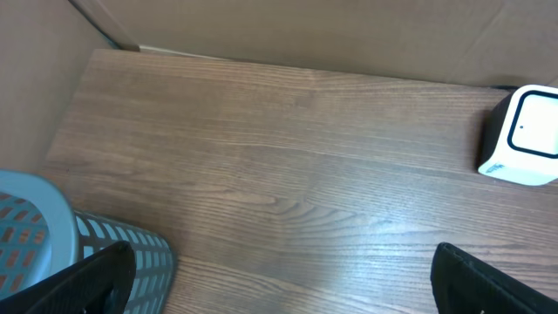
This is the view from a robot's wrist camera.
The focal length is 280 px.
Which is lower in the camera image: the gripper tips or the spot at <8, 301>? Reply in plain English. In the camera image, the spot at <8, 301> appears lower than the gripper tips.
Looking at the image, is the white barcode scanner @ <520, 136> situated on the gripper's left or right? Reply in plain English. Relative to my fingers, the white barcode scanner @ <520, 136> is on my right.
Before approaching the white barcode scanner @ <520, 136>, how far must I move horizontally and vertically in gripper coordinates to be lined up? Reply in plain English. The in-plane displacement from the gripper axis to the white barcode scanner @ <520, 136> amounts to 333 millimetres right and 72 millimetres down.
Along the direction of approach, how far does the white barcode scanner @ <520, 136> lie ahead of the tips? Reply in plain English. Ignoring sideways offset, the white barcode scanner @ <520, 136> is ahead of the fingertips along the gripper's axis by 292 millimetres.
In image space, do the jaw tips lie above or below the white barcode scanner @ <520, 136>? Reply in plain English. The jaw tips appear below the white barcode scanner @ <520, 136> in the 2D image.
